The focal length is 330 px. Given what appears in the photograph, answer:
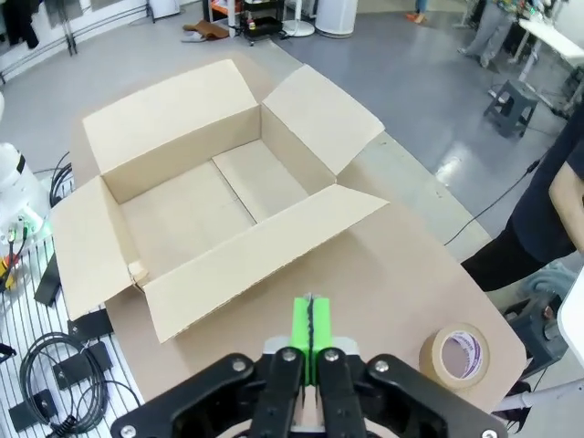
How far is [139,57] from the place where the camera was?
8.248ft

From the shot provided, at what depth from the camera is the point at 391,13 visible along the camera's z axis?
333.3 cm

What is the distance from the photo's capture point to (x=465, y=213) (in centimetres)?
169.0

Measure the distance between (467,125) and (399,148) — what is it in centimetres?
72.7

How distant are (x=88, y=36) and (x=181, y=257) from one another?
386.4 centimetres

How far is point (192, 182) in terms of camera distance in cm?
64.0

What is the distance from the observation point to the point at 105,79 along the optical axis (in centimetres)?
231.5

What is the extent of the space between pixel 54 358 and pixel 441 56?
141.28 inches

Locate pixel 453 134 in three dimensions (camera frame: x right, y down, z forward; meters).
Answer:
(1.112, -0.650, 2.088)

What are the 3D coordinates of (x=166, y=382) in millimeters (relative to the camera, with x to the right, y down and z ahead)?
(-201, 241, 441)

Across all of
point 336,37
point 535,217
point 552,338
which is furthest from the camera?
point 336,37

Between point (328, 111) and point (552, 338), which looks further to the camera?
point (552, 338)

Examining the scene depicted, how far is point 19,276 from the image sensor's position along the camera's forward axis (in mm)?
651

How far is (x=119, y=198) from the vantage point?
1.924 ft

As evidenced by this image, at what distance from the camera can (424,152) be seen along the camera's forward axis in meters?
1.953

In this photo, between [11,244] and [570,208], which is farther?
[11,244]

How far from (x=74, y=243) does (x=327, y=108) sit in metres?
0.482

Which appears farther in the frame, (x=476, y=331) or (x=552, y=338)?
(x=552, y=338)

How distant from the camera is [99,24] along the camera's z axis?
108.93 inches

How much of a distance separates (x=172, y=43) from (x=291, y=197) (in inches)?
113.65

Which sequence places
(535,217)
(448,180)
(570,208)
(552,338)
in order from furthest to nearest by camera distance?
(448,180) > (552,338) > (535,217) > (570,208)

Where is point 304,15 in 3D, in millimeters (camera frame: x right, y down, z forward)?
(81, -2237, 3008)

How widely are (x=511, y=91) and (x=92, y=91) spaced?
10.901 feet
